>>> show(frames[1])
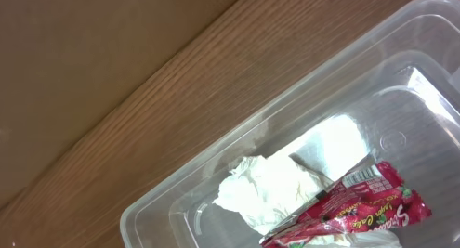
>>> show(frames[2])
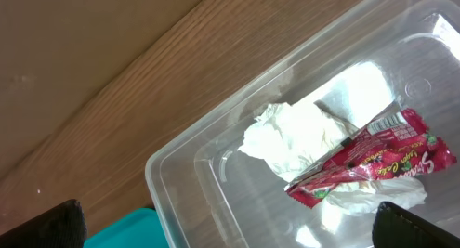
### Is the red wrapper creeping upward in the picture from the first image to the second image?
Yes.

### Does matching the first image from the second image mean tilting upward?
Yes.

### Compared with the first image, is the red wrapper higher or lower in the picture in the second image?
Higher.

